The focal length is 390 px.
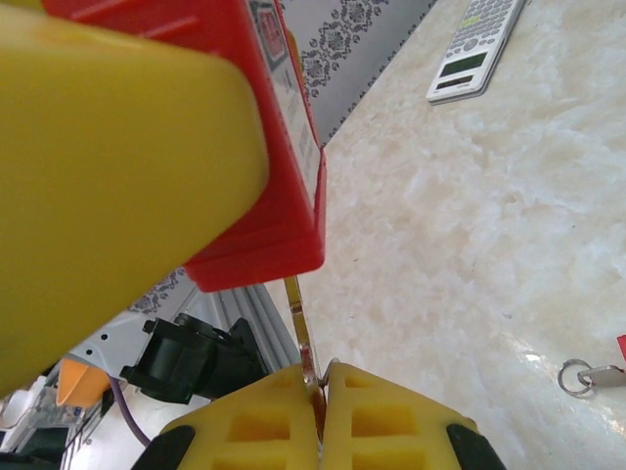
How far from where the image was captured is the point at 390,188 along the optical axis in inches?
18.55

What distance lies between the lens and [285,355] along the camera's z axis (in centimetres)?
47.3

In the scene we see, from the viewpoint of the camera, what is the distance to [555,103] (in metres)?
0.357

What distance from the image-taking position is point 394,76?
0.600 metres

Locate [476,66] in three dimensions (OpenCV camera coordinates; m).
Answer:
(0.190, -0.201, 0.444)

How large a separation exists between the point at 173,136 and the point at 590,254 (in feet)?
1.041

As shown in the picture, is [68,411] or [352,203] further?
[68,411]

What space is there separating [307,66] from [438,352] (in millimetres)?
544

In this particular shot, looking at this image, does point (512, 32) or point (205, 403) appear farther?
point (205, 403)

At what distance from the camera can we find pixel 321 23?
25.71 inches

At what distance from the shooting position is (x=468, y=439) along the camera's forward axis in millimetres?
60

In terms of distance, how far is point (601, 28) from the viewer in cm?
36.0

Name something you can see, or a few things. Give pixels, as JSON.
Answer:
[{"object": "key", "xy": [297, 318]}]

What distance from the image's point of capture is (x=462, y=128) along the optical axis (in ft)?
1.416

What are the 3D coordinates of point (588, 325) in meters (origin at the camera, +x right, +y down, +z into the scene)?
(0.182, 0.057, 0.252)

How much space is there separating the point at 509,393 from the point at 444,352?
59mm

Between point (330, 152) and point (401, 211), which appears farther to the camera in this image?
point (330, 152)

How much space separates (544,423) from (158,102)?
0.295 metres
